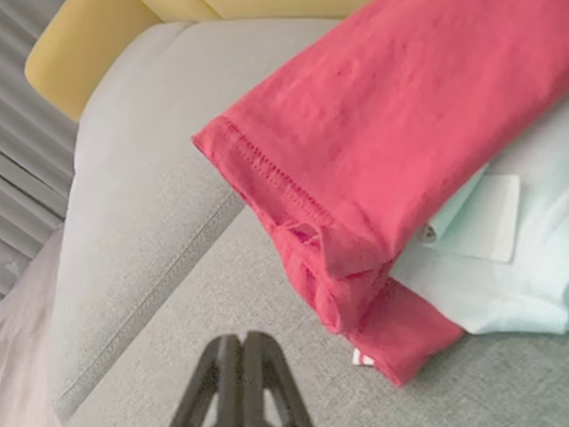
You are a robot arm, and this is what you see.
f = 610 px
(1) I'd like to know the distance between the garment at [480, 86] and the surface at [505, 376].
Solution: 8.8 cm
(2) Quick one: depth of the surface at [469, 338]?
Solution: 19.6 cm
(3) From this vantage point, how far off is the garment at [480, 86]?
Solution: 19.6 cm
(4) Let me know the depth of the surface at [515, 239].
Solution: 17.9 cm
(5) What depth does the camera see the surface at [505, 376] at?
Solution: 17.7 cm
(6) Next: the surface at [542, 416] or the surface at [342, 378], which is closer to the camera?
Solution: the surface at [542, 416]
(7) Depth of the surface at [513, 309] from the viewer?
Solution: 17.9 cm
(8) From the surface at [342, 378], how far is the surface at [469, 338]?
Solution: 5.0 cm
